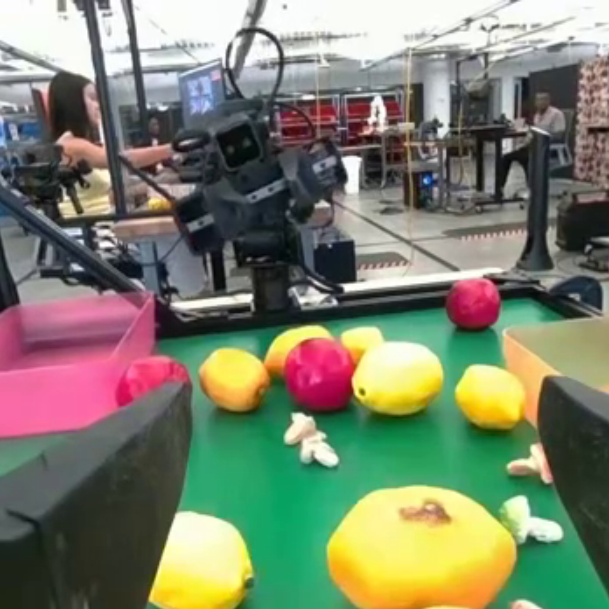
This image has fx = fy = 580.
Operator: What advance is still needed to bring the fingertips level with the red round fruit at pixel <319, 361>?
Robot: Approx. 14.8 inches.
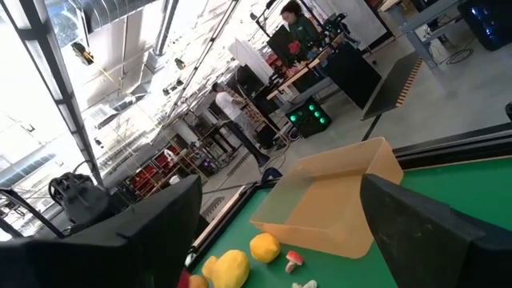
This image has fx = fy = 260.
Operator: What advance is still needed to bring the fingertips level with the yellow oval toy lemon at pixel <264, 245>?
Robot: Approx. 11.3 inches.
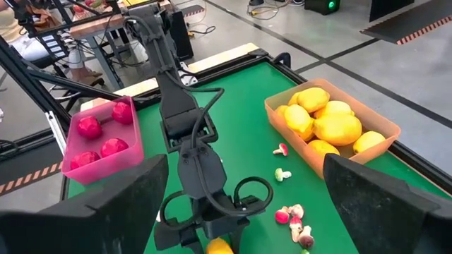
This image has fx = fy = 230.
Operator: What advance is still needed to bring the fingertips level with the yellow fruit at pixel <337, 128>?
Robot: Approx. 14.4 inches.
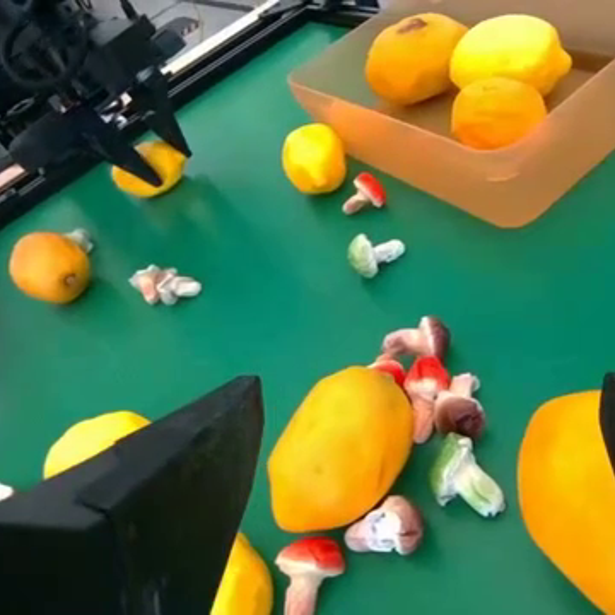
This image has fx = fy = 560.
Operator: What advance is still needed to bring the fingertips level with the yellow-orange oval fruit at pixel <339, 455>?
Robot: Approx. 4.0 inches.
